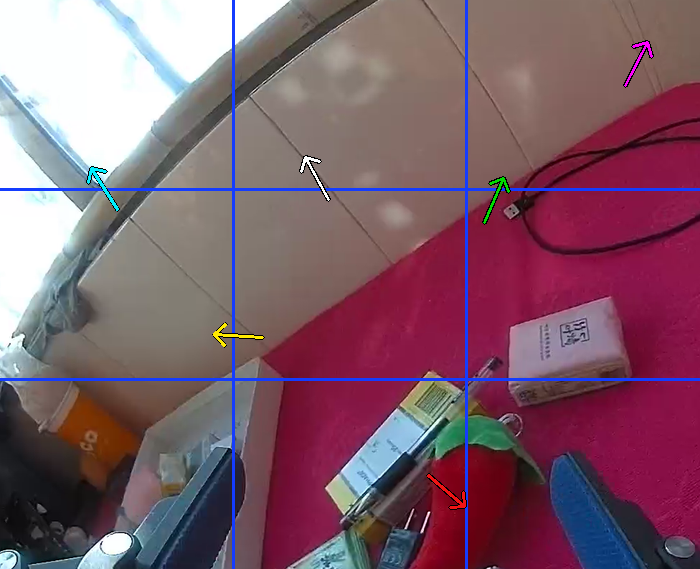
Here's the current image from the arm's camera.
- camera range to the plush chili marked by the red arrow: 7.8 inches
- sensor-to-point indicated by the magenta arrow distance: 14.7 inches
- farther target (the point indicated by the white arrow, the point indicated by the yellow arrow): the point indicated by the yellow arrow
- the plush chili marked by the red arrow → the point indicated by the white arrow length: 14.6 inches
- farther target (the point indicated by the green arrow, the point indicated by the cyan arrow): the point indicated by the cyan arrow
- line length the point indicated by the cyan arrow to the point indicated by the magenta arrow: 29.9 inches
